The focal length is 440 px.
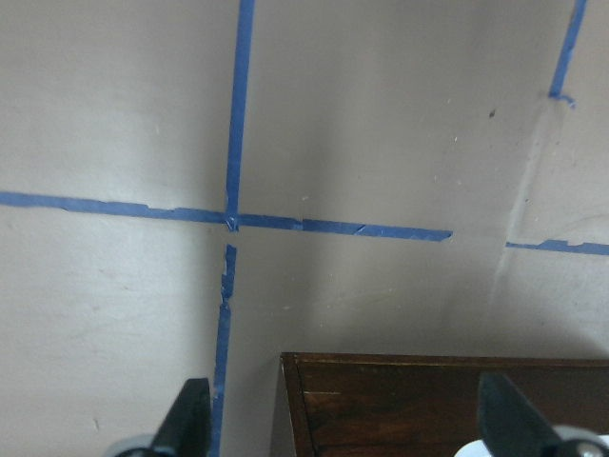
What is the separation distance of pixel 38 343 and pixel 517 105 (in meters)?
0.43

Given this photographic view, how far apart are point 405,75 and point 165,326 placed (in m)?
0.28

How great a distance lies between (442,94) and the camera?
1.107ft

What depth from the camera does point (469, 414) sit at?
333 millimetres

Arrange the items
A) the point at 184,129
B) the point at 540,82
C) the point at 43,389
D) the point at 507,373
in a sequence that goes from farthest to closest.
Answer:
the point at 507,373 → the point at 43,389 → the point at 540,82 → the point at 184,129

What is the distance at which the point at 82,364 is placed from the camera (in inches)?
14.40

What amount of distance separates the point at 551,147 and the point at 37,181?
0.40 m

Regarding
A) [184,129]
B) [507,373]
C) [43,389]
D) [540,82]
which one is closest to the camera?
[184,129]

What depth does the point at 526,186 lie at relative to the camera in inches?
14.60

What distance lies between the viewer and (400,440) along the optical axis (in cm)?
29.7

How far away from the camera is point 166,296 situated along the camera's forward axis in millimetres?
357

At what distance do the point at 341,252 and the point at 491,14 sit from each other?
21.1 cm

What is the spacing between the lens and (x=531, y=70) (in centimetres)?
34.1

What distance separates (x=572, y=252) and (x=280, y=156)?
0.28m

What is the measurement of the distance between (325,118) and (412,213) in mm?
107

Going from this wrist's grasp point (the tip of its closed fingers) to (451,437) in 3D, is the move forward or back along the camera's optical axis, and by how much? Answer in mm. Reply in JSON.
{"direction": "forward", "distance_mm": 146}

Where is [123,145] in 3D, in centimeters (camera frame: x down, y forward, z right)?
(-6.1, 31.7, -13.2)

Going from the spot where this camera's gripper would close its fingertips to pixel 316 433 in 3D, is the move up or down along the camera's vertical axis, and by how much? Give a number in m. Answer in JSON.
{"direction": "down", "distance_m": 0.077}

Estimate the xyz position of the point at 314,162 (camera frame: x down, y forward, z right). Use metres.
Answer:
(-0.052, 0.341, 0.006)

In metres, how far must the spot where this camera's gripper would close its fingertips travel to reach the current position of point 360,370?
0.22

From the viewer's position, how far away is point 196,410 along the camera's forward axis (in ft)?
0.42

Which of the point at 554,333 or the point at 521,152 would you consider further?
the point at 554,333

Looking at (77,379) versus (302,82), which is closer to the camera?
(302,82)

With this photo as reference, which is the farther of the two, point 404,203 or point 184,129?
point 404,203

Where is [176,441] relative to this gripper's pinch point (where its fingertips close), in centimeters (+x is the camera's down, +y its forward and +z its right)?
(-0.4, -4.9, -4.5)

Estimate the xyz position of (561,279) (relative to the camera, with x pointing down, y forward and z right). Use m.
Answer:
(0.045, 0.405, 0.234)

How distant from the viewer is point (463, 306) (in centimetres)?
39.9
